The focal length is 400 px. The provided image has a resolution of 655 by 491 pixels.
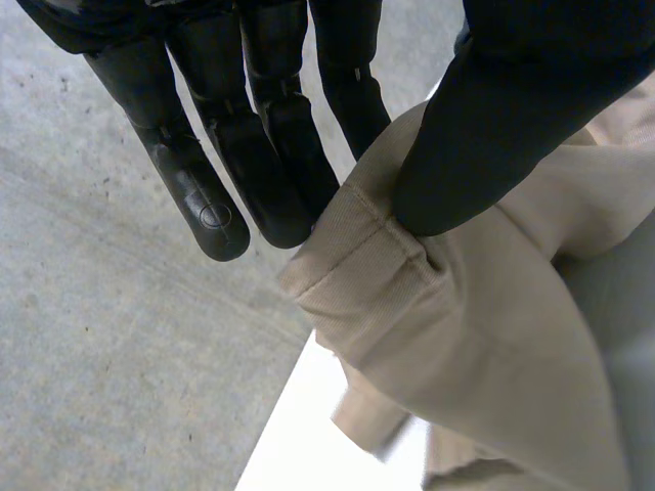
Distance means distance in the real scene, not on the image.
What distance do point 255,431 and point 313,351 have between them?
6.46 inches

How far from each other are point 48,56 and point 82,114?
11.1 cm

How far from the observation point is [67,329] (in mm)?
592

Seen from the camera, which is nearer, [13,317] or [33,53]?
[13,317]

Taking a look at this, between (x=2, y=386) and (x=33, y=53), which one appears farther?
(x=33, y=53)

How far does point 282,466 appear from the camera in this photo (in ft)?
1.624

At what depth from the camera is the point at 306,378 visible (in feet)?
1.972

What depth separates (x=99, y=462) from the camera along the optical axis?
1.881 feet

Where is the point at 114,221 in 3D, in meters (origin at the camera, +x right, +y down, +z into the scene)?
(-0.346, -0.044, 0.645)

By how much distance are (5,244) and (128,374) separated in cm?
26.3

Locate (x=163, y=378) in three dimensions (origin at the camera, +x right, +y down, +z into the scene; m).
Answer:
(-0.258, 0.203, 0.624)

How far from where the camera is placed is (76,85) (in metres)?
0.668

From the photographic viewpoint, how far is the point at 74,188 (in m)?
0.635

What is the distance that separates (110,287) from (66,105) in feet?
1.025

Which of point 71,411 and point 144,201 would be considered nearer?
point 71,411

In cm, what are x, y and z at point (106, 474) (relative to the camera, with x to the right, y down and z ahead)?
(-31.9, 32.5, 57.4)

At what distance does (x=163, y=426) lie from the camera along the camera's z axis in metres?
0.611

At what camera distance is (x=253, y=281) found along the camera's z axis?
0.704 meters

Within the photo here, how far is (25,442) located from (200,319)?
0.279 m

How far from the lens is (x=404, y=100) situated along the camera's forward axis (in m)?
0.903

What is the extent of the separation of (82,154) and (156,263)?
214mm
